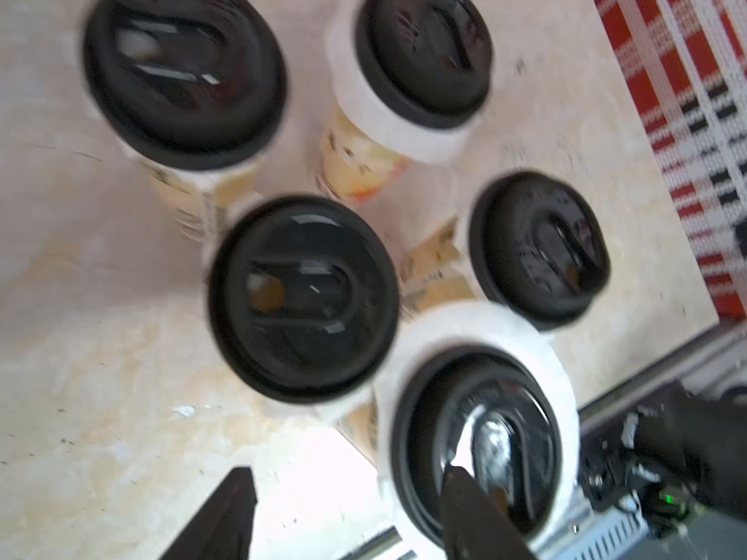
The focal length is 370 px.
- Scanning the photo bottom row first and moving up, which gets encountered later, the black lid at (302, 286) or the cup?
- the cup
- Does a band rising from the image's bottom edge touch the cup before it touches the black lid?
- no
